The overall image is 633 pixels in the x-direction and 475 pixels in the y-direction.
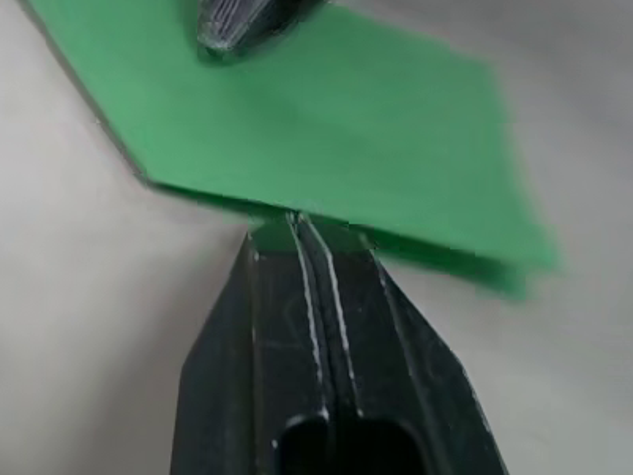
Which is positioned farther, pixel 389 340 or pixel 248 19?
pixel 248 19

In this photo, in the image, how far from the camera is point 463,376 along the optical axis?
0.067m

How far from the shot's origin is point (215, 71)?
4.81 inches

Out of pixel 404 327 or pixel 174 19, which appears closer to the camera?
pixel 404 327

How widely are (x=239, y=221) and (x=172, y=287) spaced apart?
1.6 cm

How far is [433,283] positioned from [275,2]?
6.0 centimetres

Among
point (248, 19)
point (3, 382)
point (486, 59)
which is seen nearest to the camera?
point (3, 382)

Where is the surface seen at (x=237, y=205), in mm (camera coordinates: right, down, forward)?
(-14, -5, 105)

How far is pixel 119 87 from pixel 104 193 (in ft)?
0.077

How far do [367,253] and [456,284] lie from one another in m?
0.044

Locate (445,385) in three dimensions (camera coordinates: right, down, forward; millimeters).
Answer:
(13, 15, 65)

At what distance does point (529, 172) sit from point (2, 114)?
11.2 centimetres

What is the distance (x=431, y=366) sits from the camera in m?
0.067

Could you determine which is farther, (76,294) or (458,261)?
(458,261)

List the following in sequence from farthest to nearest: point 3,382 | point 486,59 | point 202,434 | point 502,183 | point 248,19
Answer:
1. point 486,59
2. point 502,183
3. point 248,19
4. point 3,382
5. point 202,434

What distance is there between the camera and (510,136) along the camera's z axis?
15.1cm

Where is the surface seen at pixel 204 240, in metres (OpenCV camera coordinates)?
(-0.019, 0.000, 0.103)

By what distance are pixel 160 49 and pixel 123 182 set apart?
0.109 feet

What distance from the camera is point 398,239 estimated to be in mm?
114

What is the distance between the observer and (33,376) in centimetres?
8.3

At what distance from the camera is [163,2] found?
0.128 meters

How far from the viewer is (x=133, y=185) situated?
103mm

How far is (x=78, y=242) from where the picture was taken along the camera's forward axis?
9.5 centimetres
